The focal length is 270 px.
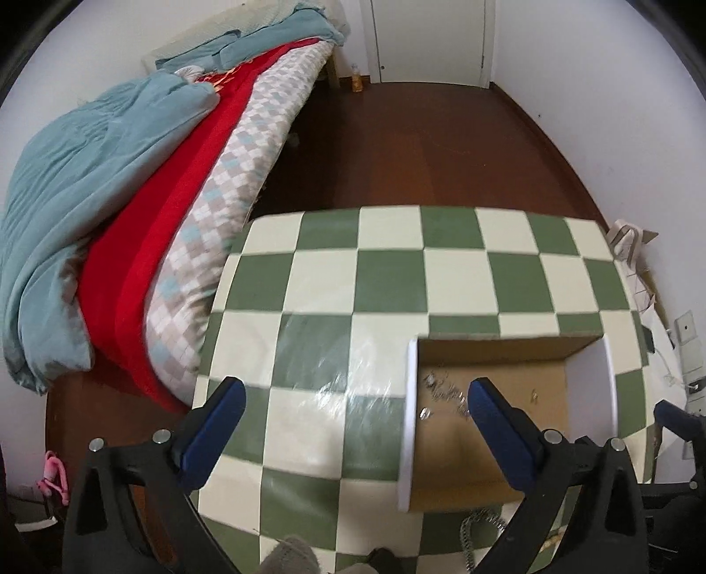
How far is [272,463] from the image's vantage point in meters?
0.208

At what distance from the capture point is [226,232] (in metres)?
0.373

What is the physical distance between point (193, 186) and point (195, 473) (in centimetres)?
44.9

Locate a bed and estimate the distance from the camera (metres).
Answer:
(132, 198), 0.358 metres

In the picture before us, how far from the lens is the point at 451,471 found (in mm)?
189

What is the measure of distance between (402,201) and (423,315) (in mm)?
764

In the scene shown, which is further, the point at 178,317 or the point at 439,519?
the point at 178,317

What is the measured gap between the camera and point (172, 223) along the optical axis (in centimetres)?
32.3

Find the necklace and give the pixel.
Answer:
[441,392]

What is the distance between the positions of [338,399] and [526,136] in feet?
5.453

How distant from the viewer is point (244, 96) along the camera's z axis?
535 millimetres

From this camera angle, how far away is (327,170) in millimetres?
1055

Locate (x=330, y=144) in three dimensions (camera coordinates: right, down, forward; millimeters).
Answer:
(-121, -749, 1155)

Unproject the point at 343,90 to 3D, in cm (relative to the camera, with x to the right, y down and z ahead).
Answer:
(-8.8, -151.6, 153.3)

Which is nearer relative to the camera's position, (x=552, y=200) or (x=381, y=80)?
(x=552, y=200)

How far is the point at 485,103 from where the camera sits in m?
1.302

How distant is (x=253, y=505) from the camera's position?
7.43 inches

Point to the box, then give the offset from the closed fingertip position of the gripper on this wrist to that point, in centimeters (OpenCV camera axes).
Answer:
[410,419], offset (3.4, 3.9, 2.3)

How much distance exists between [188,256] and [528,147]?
1.548 m

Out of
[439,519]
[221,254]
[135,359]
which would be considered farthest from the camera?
[221,254]
